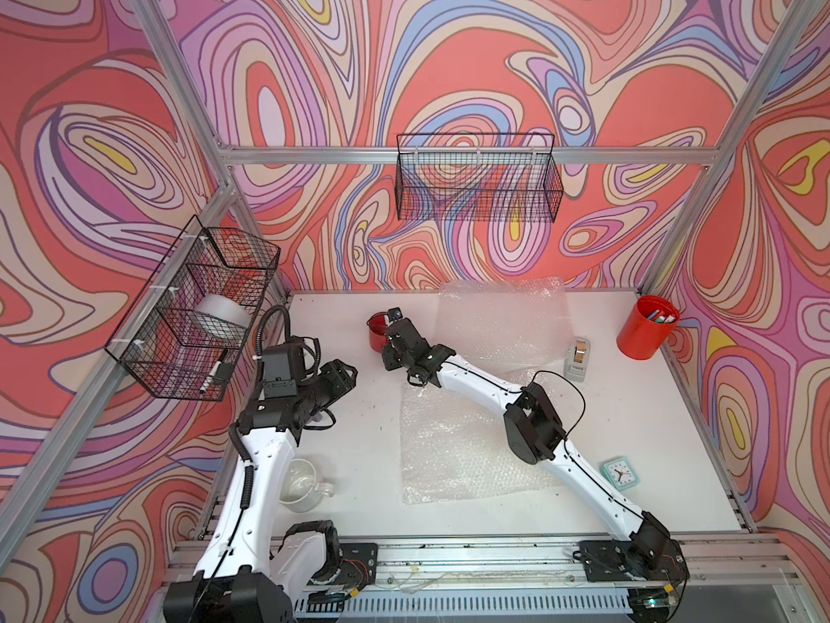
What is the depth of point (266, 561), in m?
0.431
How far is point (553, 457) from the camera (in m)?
0.674
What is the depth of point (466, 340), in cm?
110.6
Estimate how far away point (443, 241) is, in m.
1.133
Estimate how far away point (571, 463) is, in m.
0.676
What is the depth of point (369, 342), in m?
1.066
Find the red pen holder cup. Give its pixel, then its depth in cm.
(644, 334), 98.8 cm
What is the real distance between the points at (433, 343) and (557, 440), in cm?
50.0
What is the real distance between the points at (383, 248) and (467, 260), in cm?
26.0
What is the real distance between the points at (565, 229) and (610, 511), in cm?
75.6
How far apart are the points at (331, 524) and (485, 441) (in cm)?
38.2
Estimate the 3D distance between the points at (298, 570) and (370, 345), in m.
0.605
